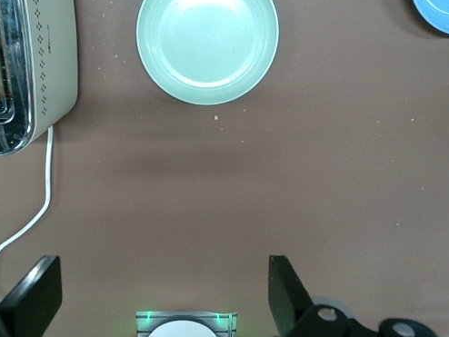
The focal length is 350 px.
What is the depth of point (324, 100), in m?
0.55
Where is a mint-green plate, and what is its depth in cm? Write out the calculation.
Position in the image: (208, 21)
Opposite edges: (136, 31), (278, 31)
Apparent span = 278 - 136 = 142 px
True span ≈ 19.9 cm
Distance = focal length * true span / apparent span = 350 * 19.9 / 142 = 49.0 cm
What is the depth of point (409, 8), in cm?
50.2
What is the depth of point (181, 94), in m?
0.52
